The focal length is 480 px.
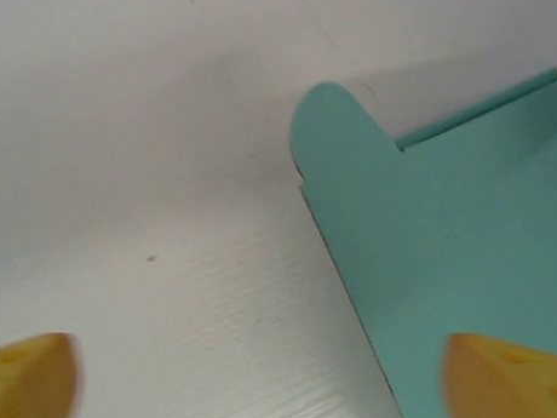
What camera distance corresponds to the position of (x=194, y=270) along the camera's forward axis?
8.71 inches

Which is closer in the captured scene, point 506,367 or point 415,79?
point 506,367

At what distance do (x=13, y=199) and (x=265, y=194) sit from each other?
0.116 m

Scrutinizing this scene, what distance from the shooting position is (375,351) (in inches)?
8.79

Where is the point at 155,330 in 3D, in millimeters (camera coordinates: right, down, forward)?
(-56, 55, 218)

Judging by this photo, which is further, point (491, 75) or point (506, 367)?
point (491, 75)

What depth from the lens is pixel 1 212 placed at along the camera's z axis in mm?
210

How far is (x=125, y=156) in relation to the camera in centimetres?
21.9

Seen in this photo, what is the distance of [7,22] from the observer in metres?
0.213

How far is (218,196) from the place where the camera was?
0.224m

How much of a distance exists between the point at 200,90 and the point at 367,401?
0.167 m

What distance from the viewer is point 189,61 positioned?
0.736 feet

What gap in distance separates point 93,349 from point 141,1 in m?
0.165

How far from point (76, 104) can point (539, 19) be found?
0.786ft

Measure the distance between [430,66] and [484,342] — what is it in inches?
7.28

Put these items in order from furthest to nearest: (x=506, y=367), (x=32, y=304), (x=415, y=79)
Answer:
(x=415, y=79) > (x=32, y=304) > (x=506, y=367)

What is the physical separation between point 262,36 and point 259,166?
2.54 inches

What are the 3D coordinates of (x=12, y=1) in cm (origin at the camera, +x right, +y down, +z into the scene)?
(-12.7, -9.8, 21.4)

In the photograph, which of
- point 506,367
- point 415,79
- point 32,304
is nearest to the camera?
point 506,367

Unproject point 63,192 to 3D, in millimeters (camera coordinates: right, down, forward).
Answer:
(-99, -8, 214)

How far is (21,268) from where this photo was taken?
211 mm

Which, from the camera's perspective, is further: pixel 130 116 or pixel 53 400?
pixel 130 116

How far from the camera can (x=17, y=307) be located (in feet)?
0.689
